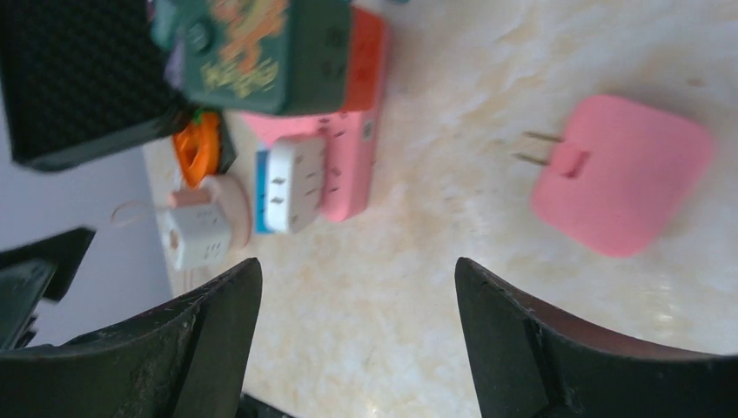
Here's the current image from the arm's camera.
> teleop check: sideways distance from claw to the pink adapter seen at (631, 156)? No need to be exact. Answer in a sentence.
It comes to 5 in to the right.
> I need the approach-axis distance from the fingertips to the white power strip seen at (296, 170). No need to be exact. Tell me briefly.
4 in or so.
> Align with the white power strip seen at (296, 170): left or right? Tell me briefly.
left
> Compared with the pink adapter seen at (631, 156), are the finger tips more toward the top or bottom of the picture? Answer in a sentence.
The finger tips are closer to the bottom edge than the pink adapter seen at (631, 156).
